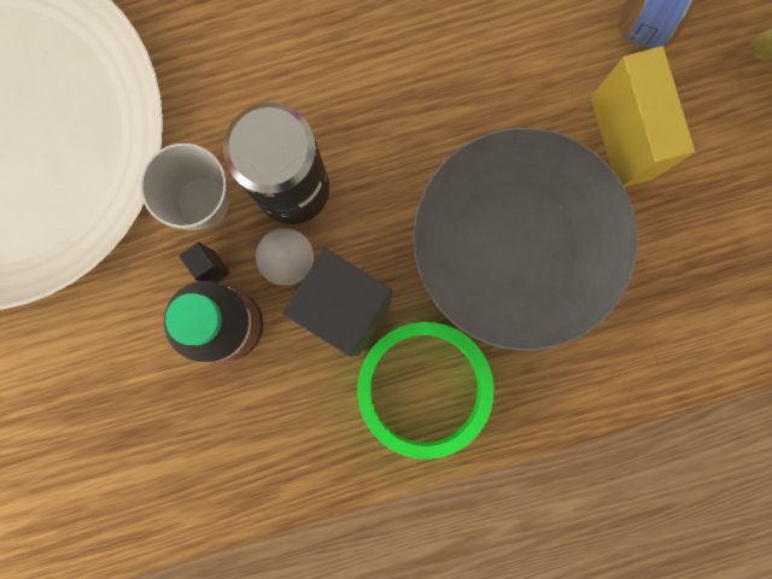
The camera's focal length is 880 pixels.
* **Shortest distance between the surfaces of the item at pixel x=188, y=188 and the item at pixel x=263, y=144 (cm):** 1 cm
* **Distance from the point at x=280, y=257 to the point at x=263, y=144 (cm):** 11 cm
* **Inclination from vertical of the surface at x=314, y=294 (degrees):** 90 deg
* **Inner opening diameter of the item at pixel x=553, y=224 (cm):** 15 cm
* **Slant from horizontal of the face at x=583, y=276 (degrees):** 40 deg
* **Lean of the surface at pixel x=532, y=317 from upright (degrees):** 49 deg
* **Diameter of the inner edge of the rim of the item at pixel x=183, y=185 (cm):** 5 cm
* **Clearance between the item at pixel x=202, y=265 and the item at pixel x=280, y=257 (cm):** 2 cm
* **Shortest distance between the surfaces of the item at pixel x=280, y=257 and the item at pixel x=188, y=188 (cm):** 3 cm
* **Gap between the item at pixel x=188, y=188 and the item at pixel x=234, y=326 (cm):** 4 cm
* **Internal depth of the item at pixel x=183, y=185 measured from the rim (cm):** 6 cm
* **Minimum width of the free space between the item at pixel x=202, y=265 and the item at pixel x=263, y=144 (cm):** 4 cm
